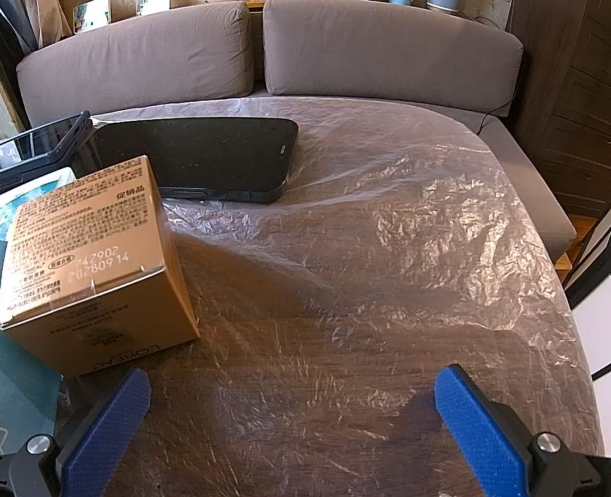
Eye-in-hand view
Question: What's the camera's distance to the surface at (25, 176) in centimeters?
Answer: 17.6 centimetres

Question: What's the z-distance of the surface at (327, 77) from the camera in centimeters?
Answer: 108.6 centimetres

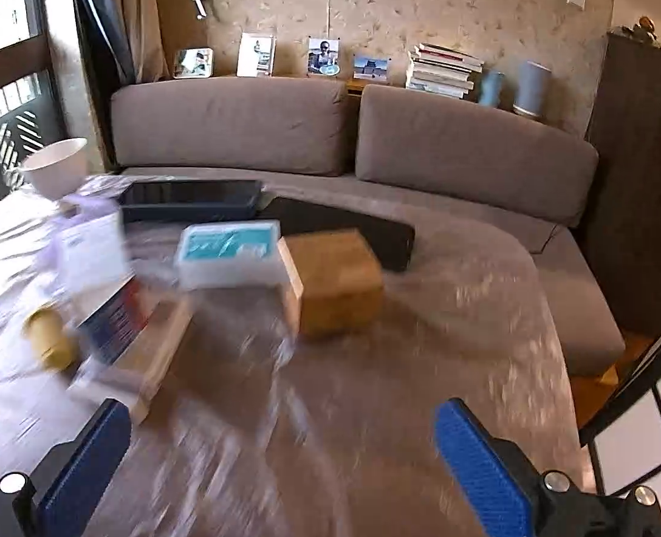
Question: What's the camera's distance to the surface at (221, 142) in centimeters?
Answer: 131.7 centimetres

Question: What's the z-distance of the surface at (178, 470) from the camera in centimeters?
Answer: 17.2 centimetres

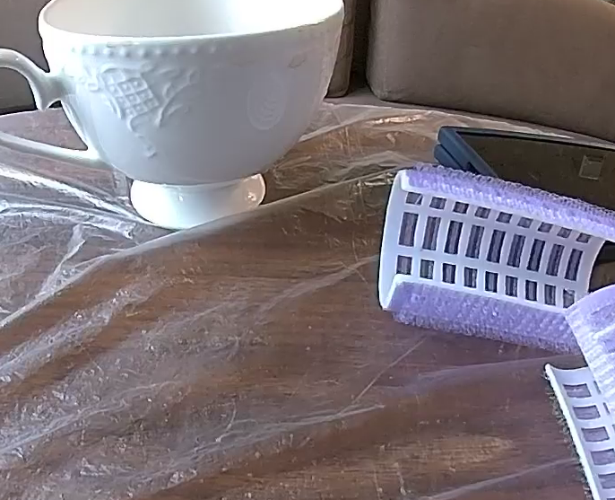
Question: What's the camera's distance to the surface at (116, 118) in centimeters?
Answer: 13.0 centimetres

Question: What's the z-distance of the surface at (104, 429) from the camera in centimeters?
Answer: 11.9 centimetres

